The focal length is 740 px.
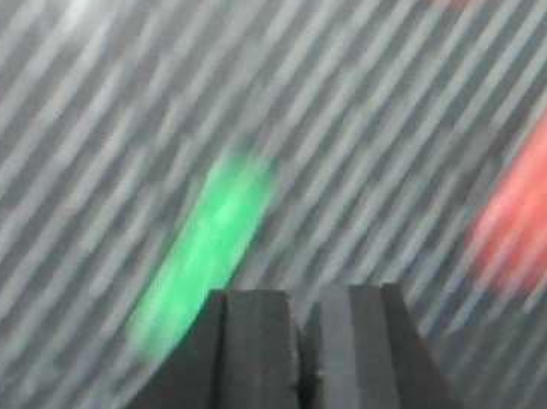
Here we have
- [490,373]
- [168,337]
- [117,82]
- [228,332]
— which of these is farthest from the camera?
[490,373]

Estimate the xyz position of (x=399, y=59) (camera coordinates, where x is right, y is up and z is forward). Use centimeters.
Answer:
(4.7, 5.4, 27.1)

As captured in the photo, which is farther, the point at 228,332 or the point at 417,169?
the point at 417,169

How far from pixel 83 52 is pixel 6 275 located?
82 mm

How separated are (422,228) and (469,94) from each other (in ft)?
0.181

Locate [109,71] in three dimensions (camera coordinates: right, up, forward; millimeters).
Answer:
(-57, 46, 256)

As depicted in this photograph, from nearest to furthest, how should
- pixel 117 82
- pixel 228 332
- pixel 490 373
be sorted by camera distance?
1. pixel 228 332
2. pixel 117 82
3. pixel 490 373

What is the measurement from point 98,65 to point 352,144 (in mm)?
95

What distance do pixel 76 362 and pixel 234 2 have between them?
0.462 ft

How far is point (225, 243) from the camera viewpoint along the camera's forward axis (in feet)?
0.910

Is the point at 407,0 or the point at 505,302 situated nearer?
the point at 407,0

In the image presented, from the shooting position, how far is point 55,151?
0.847ft

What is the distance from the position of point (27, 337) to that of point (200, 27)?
124 millimetres

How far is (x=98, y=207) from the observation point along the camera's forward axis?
0.870 feet

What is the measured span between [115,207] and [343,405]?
0.192 metres

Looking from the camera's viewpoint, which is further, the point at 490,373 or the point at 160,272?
the point at 490,373

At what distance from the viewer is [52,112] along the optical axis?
0.838ft

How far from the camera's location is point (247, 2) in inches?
10.13

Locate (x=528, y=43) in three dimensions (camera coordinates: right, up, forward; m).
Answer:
(0.098, 0.062, 0.279)

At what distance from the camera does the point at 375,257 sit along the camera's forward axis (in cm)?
28.8

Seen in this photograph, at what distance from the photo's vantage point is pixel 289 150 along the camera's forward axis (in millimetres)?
272

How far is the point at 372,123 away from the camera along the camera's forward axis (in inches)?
10.84

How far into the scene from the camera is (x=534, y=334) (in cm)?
30.8
